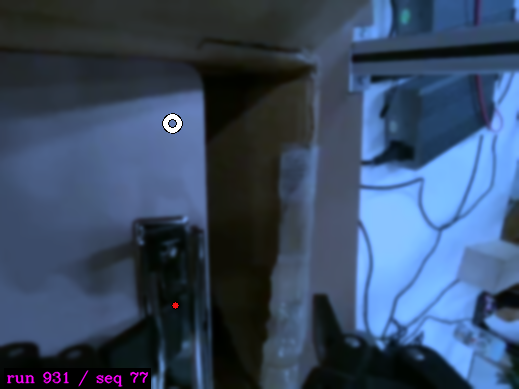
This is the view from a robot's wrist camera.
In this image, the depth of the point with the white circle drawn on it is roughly 14.5 cm.
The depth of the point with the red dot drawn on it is 14.2 cm.
